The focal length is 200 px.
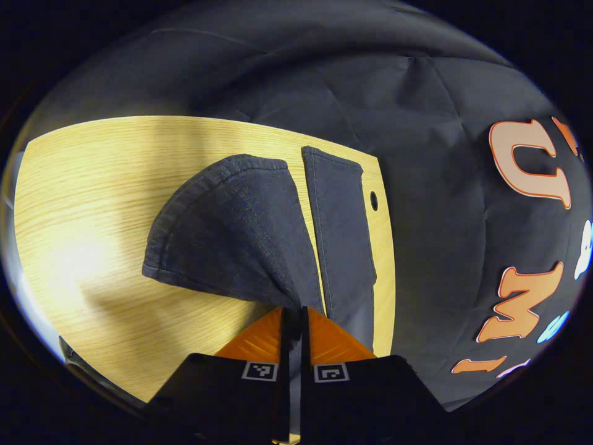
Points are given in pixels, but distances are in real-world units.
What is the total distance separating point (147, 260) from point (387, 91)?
0.786m

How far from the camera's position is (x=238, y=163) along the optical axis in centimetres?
18.3

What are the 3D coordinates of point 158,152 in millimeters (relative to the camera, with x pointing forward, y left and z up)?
(131, 119, 69)

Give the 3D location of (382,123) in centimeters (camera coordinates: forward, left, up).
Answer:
(57.1, -30.4, 40.0)

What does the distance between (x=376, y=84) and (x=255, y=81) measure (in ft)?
1.395

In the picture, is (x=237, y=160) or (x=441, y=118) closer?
(x=237, y=160)

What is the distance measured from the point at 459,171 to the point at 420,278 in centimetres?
45.2

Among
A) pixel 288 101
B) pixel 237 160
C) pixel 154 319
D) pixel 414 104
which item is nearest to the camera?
pixel 154 319

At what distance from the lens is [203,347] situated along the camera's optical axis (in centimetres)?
13.3

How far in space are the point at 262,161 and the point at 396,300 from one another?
792 millimetres

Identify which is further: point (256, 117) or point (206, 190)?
point (256, 117)

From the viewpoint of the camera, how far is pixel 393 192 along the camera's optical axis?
0.640 m

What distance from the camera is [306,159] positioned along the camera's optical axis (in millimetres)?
288

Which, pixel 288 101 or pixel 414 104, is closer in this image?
pixel 414 104

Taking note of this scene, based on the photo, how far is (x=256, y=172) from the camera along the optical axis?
0.647ft

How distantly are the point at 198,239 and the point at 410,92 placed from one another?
76.5cm

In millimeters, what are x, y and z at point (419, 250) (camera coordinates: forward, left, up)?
(601, -437, -112)

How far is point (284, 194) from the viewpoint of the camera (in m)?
0.233

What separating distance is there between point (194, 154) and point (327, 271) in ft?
0.835

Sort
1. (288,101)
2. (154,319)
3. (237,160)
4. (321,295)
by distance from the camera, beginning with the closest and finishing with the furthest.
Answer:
(154,319) < (237,160) < (321,295) < (288,101)

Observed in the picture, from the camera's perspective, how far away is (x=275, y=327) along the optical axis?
102mm

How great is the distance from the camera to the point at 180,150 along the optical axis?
148mm

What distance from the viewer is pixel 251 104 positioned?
638 mm
